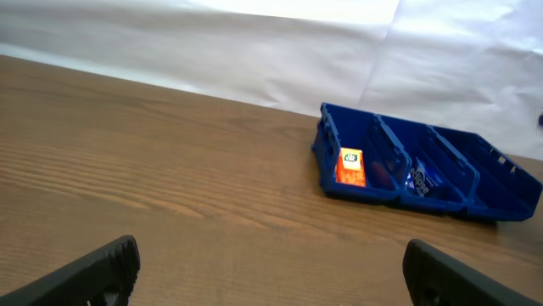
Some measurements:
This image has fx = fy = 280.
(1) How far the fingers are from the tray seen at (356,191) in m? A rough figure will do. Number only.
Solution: 0.30
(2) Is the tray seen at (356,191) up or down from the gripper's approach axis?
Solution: down
